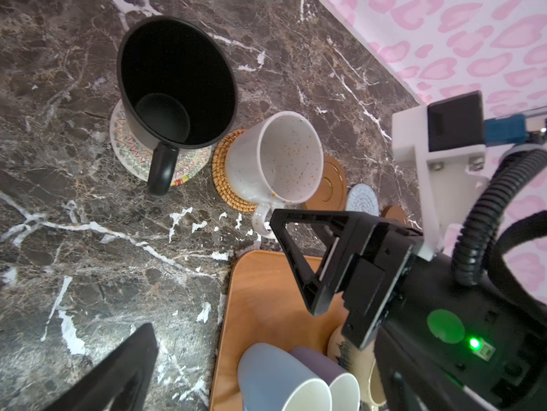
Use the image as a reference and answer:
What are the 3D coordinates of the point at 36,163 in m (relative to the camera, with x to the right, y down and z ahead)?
(-0.213, -0.035, 0.197)

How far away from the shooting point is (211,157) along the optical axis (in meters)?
0.291

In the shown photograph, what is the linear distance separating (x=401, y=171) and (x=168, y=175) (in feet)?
1.822

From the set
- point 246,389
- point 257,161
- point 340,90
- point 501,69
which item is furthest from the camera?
point 501,69

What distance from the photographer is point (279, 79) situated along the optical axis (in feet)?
1.164

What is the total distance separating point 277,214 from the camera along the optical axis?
0.625 ft

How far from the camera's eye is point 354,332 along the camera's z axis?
0.130 meters

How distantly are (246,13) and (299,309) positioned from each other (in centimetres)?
41.9

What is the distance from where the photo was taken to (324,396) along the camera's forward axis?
26.3 centimetres

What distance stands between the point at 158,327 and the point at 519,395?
286 millimetres

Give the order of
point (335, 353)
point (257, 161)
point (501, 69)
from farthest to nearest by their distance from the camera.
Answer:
point (501, 69) → point (335, 353) → point (257, 161)

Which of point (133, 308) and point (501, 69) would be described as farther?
point (501, 69)

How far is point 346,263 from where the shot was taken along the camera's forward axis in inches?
5.24

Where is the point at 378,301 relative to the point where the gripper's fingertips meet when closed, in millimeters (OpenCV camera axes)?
(59, -3, 28)

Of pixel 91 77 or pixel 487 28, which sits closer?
pixel 91 77

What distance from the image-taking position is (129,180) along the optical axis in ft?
0.782

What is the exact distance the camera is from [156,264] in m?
0.254

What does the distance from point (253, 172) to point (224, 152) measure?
0.292 ft

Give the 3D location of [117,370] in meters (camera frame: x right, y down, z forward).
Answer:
(-0.047, 0.047, 0.068)

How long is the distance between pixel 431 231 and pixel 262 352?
252 mm

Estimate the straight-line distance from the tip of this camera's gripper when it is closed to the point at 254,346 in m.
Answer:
0.257

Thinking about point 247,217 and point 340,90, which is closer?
point 247,217

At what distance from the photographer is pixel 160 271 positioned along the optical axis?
25.6 cm

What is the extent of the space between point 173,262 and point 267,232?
0.130 m

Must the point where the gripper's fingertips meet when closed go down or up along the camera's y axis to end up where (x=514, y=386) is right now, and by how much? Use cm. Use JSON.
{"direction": "down", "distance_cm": 2.4}

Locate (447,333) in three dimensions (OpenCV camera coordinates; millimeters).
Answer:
(88, 61, 120)

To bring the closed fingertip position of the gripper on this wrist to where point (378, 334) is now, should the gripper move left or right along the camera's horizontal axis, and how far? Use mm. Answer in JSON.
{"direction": "right", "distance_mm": 47}
